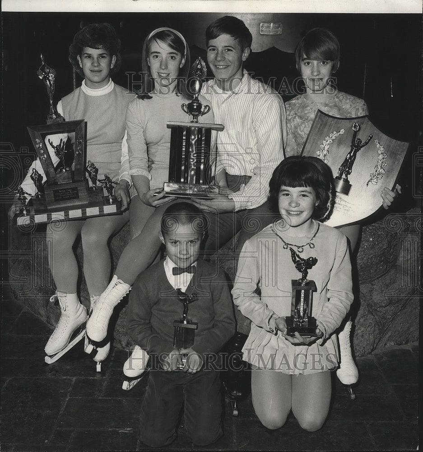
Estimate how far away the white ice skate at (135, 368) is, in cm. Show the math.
Edge pixels: (145, 351), (122, 389)
Actual size ≈ 26.1 cm
Size in the image = sqrt((145 - 122)^2 + (389 - 351)^2) = 44 px
Focal length ≈ 530 px
Depth = focal length * actual size / size in the image = 530 * 26.1 / 44 = 314.4 cm
